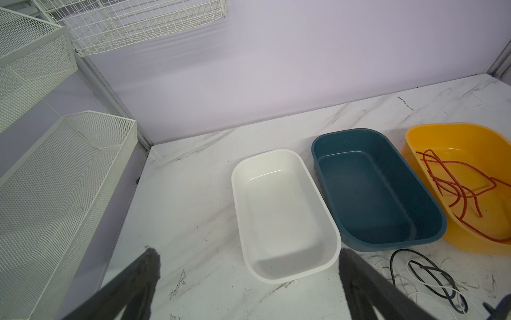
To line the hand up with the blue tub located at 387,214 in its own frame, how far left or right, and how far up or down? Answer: 10.8 inches right, 6.5 inches down.
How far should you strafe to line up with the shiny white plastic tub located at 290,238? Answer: 3.2 inches right.
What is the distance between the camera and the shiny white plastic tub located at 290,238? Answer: 14.2 inches.
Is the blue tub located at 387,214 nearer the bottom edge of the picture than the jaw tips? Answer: No.
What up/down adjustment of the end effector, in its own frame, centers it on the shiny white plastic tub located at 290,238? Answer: 8.2 inches down.
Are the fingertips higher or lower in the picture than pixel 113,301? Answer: Higher.
